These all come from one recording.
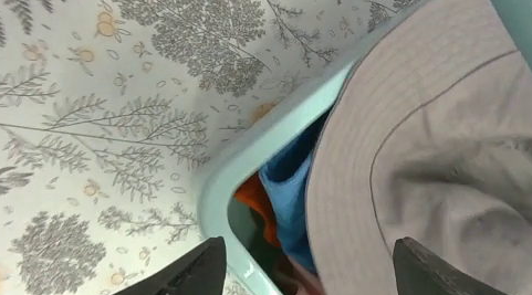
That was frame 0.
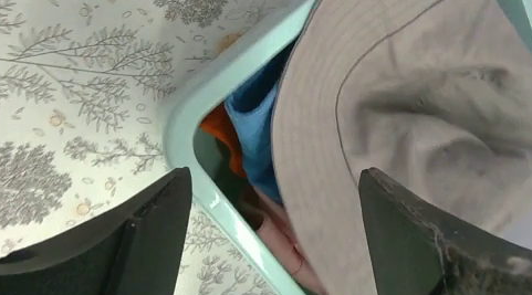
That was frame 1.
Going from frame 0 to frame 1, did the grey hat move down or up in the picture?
up
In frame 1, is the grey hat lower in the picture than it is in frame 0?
no
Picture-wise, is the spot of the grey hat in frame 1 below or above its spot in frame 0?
above
